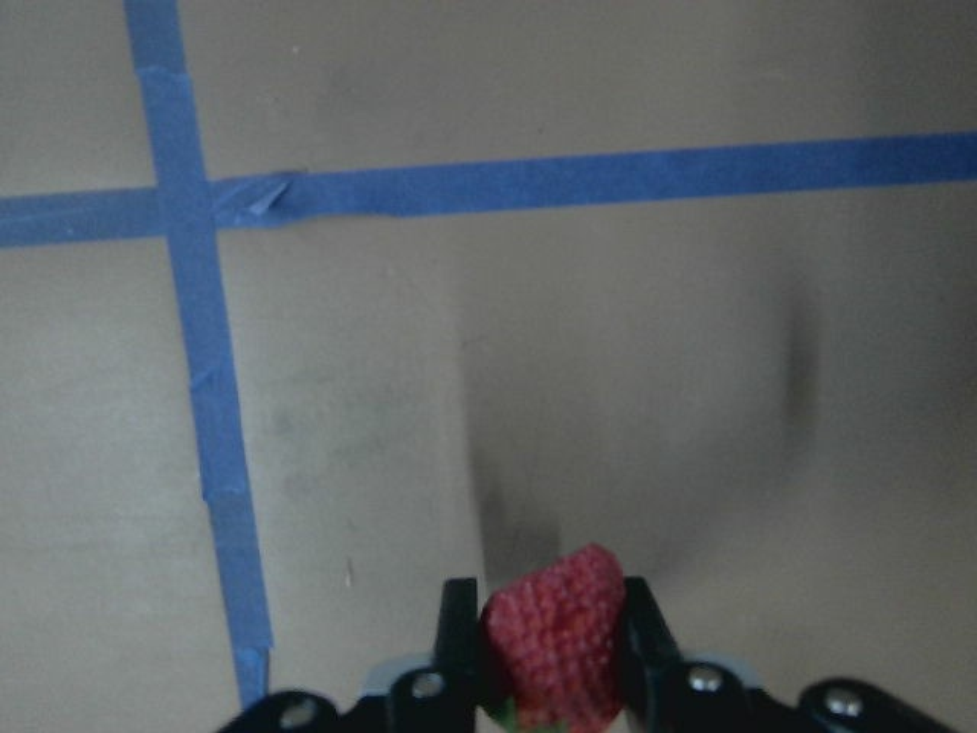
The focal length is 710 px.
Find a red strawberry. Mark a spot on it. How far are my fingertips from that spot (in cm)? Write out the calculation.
Where the fingertips would meet: at (544, 623), depth ≈ 16.0 cm
Red strawberry: at (551, 625), depth ≈ 13.4 cm
Ahead = object depth - fingertip depth = 13.4 - 16.0 = -2.6 cm
Right of the fingertips ≈ -0.1 cm
Down from the fingertips ≈ -0.9 cm
Total distance = sqrt(ahead^2 + right^2 + down^2) = sqrt((-2.6)^2 + (-0.1)^2 + (-0.9)^2) = 2.8 cm
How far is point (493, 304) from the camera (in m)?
0.152
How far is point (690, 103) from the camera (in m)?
0.144
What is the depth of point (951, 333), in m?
0.157
